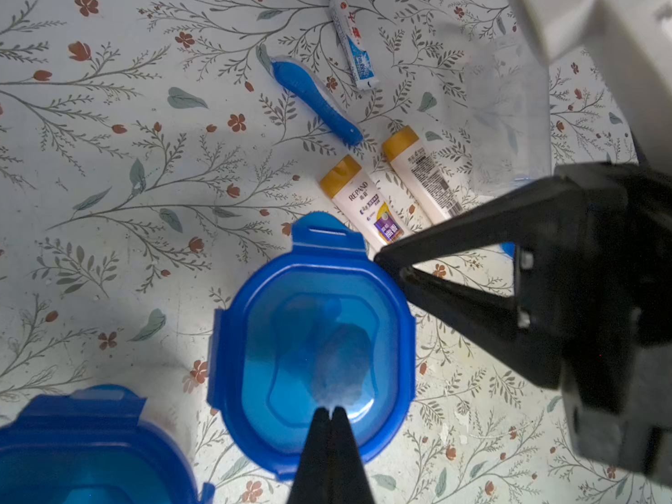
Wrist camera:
**For this image, determine the depth of the blue toothbrush at pixel (311, 99). Give it in cm.**
roughly 28.6 cm

**Is the separation between the white-blue toothpaste tube at pixel (351, 38) and the camera under 80 cm?**
yes

**Going by depth from the camera, is the spot at pixel (432, 252) the nearer one relative to the spot at pixel (575, 415)?**
no

